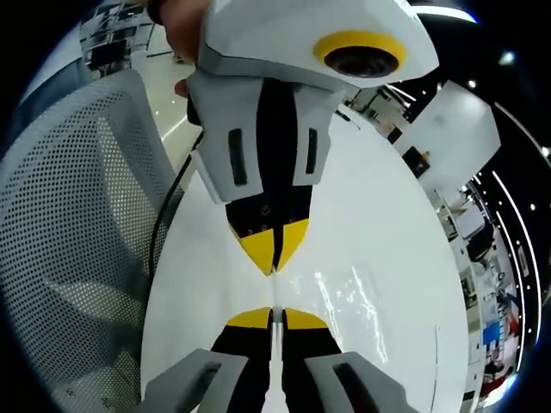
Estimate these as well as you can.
lens-to-point at column 322, row 296 distance:
8.2 inches
lens-to-zip bag @ column 349, row 297 distance:
8.8 inches
the point at column 244, row 76 depth value:
2.4 inches
which nearer the point at column 326, row 249 or the table @ column 387, row 206:
the point at column 326, row 249
distance from camera to the point at column 303, row 79:
2.5 inches
larger camera distance the point at column 398, row 301 or the point at column 206, row 311:
the point at column 398, row 301
